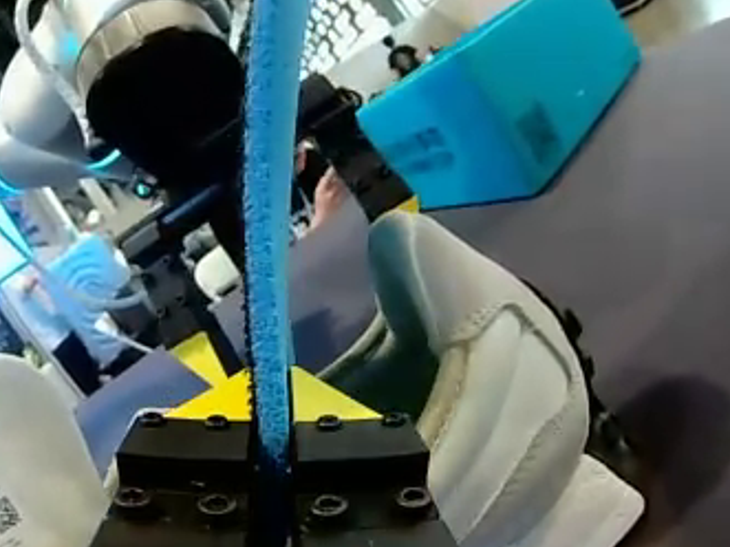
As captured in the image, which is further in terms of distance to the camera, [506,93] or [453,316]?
[506,93]

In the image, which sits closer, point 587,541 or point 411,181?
point 587,541

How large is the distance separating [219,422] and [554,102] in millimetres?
412

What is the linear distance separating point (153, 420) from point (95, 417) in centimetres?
66.8

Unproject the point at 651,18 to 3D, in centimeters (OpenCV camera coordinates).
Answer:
(299.1, -227.1, 344.1)

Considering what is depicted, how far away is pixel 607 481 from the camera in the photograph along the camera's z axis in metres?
0.12

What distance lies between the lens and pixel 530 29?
0.38 metres

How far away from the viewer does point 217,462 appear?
7.5 centimetres

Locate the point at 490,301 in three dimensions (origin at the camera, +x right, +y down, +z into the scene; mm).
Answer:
(33, 8, 118)

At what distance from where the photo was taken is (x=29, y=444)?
0.362 feet

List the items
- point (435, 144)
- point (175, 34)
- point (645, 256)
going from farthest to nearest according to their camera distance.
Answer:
point (435, 144)
point (645, 256)
point (175, 34)

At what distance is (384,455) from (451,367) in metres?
0.04

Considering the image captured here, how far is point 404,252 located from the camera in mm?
125

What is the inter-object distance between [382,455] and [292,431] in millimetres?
20

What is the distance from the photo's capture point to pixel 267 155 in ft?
0.24

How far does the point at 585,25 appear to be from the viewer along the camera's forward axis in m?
0.42

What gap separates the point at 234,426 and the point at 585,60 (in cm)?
48.6

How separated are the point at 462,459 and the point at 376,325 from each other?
0.06 m

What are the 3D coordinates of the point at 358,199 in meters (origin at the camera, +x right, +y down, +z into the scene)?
(-0.003, -0.032, 0.198)

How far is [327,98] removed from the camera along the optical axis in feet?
0.67

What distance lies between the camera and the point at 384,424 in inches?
3.52

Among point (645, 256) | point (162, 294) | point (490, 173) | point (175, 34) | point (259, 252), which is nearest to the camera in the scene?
point (259, 252)

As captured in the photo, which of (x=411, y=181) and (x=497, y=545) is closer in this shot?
(x=497, y=545)
